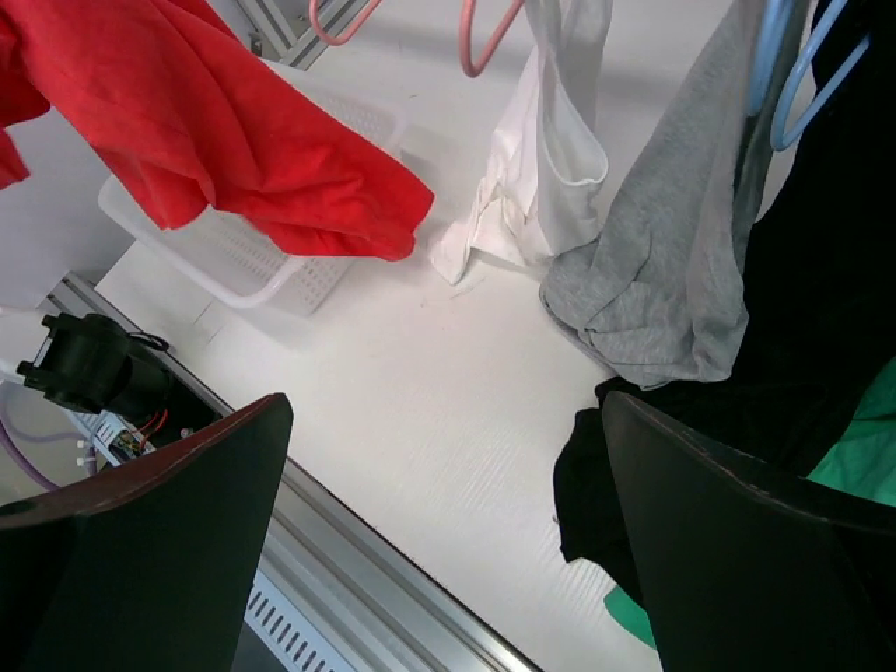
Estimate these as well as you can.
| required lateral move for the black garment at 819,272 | Right. |
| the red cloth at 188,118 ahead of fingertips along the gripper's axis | 10.2 inches. |
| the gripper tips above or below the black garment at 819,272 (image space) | Below. |
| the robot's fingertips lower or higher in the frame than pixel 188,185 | Lower. |
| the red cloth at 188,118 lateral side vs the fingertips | Left. |
